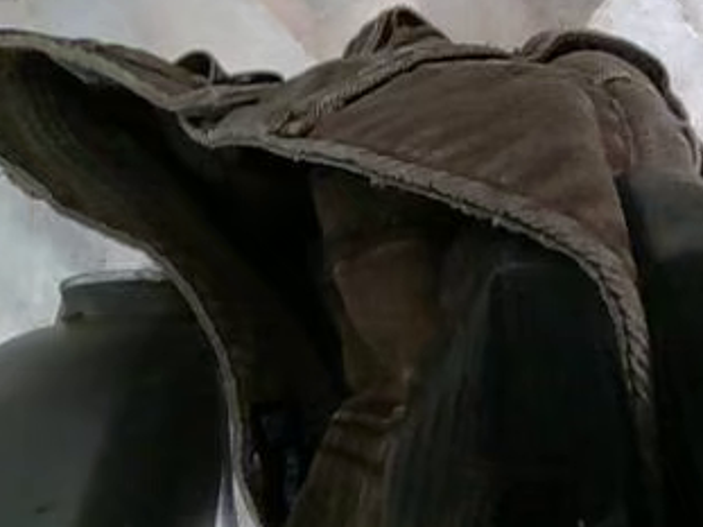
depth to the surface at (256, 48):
24 inches.
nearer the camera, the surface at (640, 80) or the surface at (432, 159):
The surface at (432, 159).
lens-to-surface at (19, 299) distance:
24 inches.
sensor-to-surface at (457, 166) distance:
3 inches.
